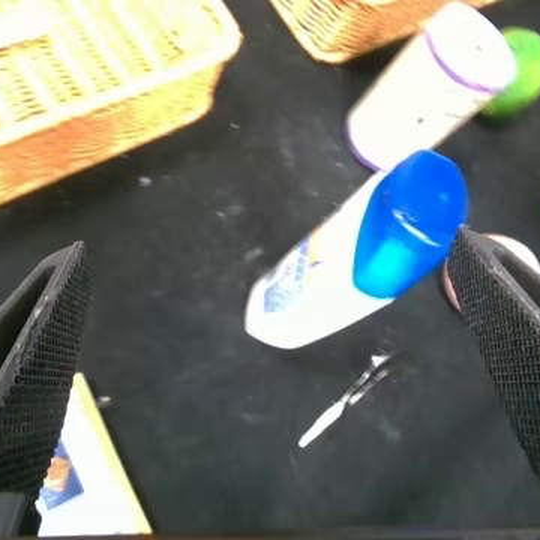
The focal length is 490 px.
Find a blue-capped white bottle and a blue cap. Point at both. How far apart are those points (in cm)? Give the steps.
Blue-capped white bottle: pixel (378, 245), depth: about 18.5 cm
Blue cap: pixel (414, 216), depth: about 17.6 cm
Difference across the image: about 1.5 cm
Depth difference = 18.5 - 17.6 = 0.9 cm
Total distance = sqrt(difference across the image^2 + depth difference^2) = sqrt(1.5^2 + 0.9^2) = 1.7 cm
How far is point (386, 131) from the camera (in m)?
0.360
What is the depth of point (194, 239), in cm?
32.7
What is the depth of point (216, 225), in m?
0.335
